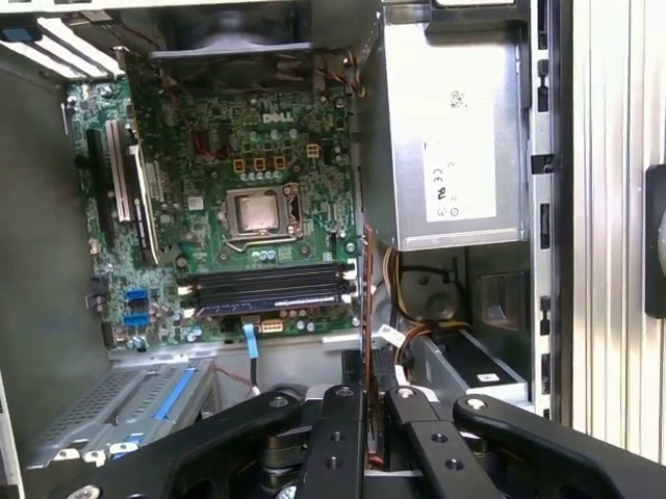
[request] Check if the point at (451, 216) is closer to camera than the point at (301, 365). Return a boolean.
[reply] true
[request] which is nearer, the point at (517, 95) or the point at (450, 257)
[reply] the point at (517, 95)
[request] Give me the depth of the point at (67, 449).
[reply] 25.3 centimetres
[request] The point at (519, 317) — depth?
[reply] 25.7 centimetres
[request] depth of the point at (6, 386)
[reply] 25.7 centimetres
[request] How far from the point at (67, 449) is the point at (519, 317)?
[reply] 29.4 centimetres
